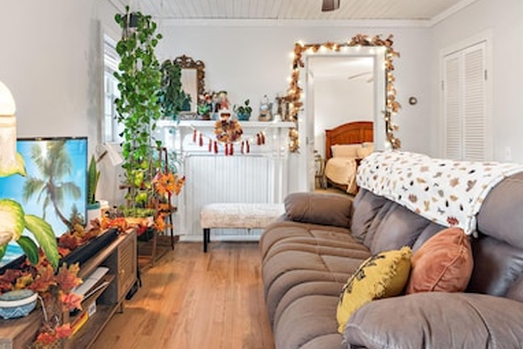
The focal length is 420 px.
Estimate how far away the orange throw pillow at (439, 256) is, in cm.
141.7
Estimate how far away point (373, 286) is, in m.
1.469
